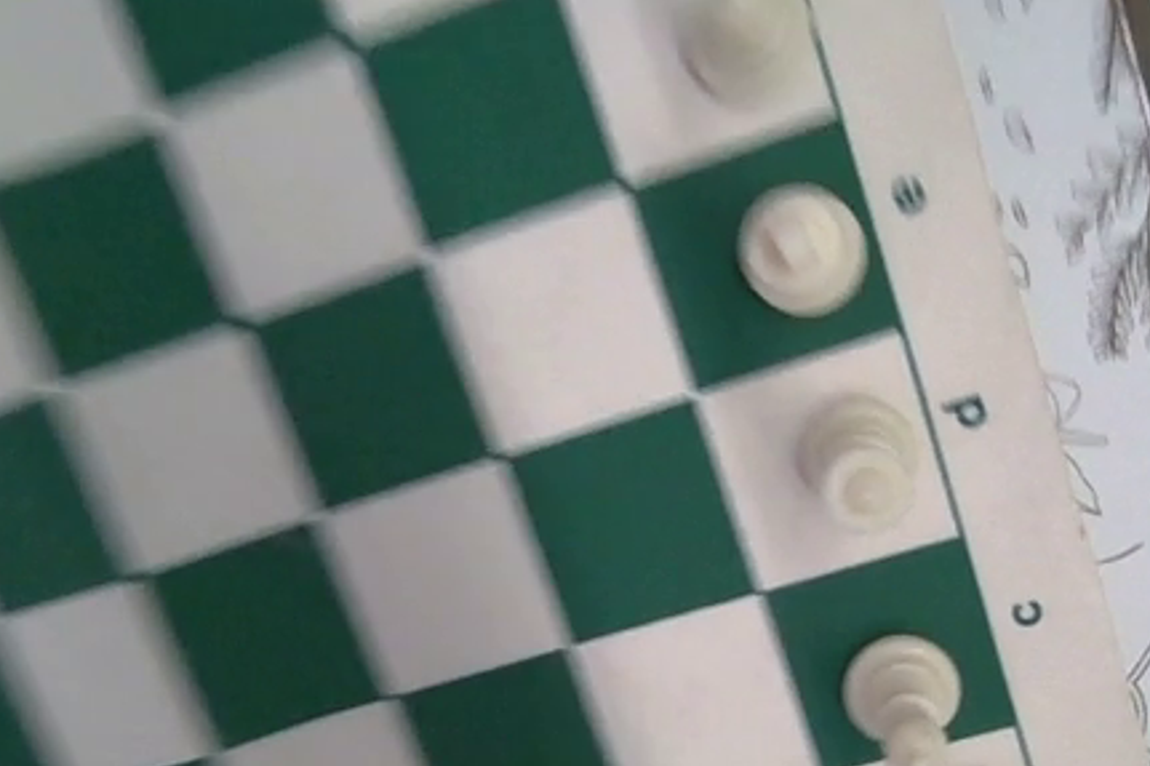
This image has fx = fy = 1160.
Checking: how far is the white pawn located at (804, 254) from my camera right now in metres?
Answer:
0.188
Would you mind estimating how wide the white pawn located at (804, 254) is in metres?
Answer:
0.022
